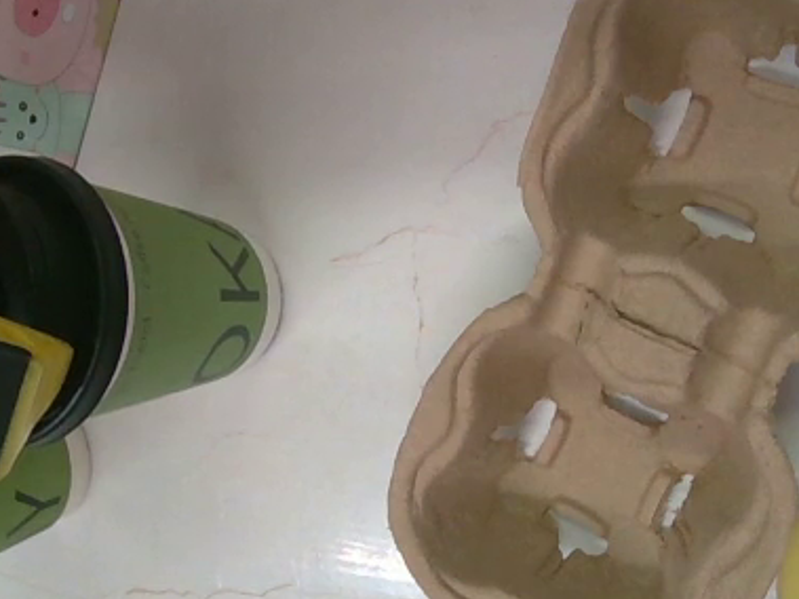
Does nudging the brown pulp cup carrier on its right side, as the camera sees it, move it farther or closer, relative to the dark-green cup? Closer.
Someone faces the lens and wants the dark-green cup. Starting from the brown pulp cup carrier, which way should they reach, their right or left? Right.
